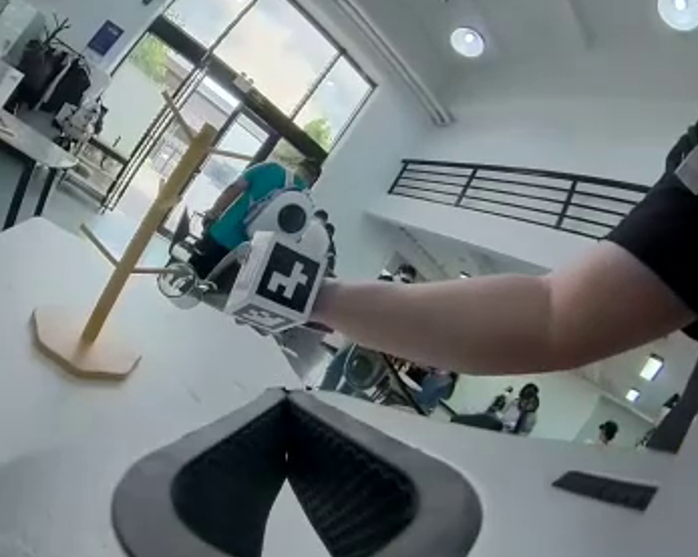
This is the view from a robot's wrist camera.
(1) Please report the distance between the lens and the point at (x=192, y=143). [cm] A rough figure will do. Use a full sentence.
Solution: The camera is separated from the point at (x=192, y=143) by 33 centimetres.
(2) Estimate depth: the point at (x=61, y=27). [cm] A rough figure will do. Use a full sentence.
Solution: The range from the camera to the point at (x=61, y=27) is 177 centimetres.
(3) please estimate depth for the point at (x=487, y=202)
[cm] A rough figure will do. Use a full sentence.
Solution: The point at (x=487, y=202) is at a depth of 421 centimetres.
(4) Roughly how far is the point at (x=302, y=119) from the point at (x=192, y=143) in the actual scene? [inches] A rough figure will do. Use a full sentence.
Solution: The 3D distance between the point at (x=302, y=119) and the point at (x=192, y=143) comes to 191 inches.
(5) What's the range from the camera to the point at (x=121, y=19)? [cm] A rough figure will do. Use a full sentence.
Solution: The point at (x=121, y=19) is at a depth of 240 centimetres.
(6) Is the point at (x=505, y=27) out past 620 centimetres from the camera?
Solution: no
